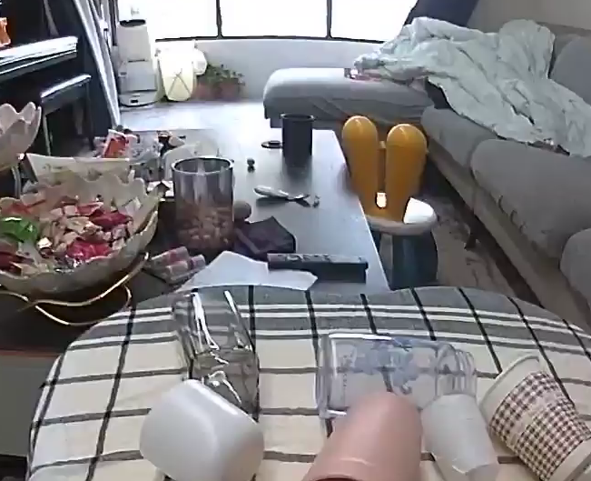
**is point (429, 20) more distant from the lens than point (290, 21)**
No

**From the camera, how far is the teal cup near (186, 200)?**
Not in the image

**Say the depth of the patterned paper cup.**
1.2 feet

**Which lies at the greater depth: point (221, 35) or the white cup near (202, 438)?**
Point (221, 35)

